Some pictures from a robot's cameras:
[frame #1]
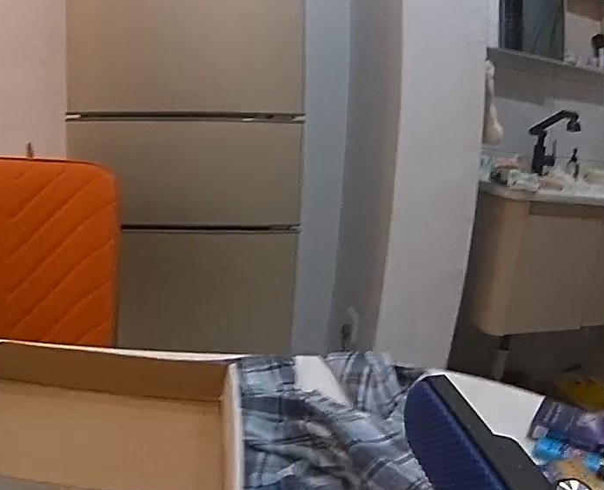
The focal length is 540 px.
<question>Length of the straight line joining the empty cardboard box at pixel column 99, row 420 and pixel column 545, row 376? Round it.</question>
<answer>81 in</answer>
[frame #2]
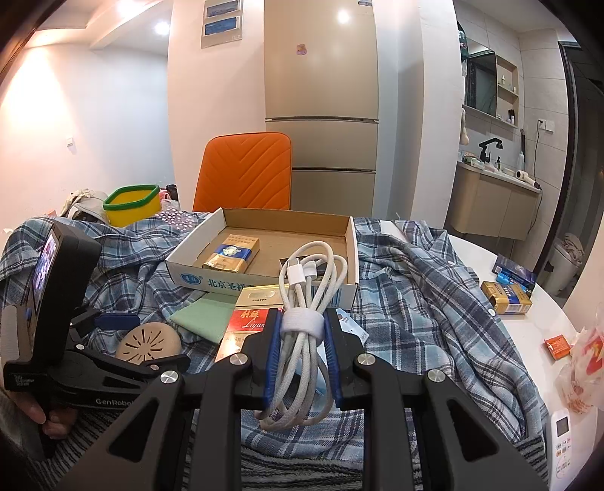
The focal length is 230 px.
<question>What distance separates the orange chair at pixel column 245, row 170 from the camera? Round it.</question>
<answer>26 in</answer>
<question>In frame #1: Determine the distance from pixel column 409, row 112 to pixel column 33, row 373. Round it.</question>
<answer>42 in</answer>
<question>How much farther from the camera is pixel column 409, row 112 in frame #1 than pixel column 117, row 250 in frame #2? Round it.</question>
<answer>38 in</answer>
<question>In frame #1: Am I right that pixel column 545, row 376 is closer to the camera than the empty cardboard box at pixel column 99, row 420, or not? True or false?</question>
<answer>False</answer>
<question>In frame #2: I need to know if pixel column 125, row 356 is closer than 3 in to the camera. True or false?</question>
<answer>False</answer>
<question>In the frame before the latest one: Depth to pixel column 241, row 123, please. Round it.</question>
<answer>44 in</answer>
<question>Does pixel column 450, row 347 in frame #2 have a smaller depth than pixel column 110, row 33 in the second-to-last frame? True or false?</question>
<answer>True</answer>
